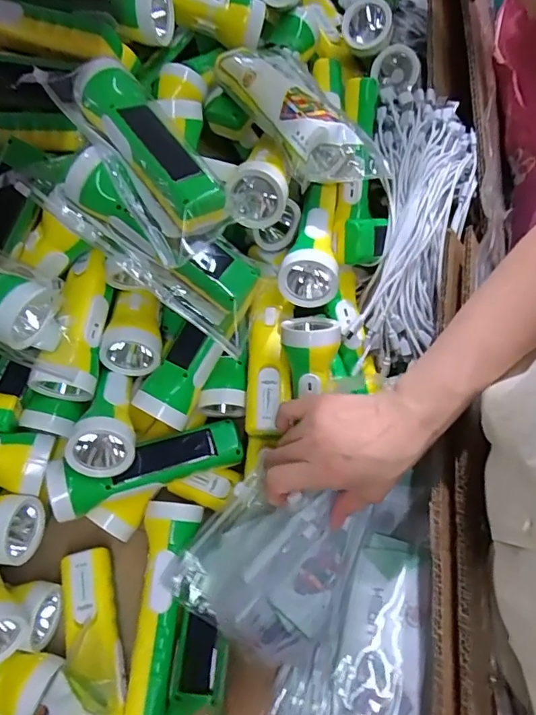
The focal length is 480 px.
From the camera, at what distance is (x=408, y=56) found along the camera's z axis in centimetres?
52.4

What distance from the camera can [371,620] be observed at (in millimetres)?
424

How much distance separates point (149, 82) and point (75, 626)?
0.519 meters

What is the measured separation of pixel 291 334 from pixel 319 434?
0.320 ft

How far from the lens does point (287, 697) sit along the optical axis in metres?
0.413

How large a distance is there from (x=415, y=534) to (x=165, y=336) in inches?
12.00

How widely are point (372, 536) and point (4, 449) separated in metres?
0.323

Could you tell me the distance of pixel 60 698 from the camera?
0.351 metres

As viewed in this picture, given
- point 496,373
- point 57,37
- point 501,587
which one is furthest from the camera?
point 57,37

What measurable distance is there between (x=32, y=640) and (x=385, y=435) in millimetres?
341

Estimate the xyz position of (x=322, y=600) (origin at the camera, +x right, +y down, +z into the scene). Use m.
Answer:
(0.047, 0.208, 0.411)

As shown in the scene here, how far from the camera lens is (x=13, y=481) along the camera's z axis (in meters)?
0.397

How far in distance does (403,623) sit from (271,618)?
0.125 m

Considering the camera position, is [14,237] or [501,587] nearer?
[501,587]

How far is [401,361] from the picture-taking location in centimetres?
48.0

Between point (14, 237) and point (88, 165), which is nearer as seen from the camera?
point (88, 165)

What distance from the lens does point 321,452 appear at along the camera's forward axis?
1.127 ft

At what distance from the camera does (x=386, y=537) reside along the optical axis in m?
0.432

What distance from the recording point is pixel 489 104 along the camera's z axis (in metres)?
0.510

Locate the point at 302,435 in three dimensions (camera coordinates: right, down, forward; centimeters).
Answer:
(2.6, 6.0, 36.5)

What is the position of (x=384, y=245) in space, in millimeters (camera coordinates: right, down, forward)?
(111, -107, 458)

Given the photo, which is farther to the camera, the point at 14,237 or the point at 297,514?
the point at 14,237

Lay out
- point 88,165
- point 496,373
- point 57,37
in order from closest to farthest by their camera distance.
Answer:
point 496,373 → point 88,165 → point 57,37
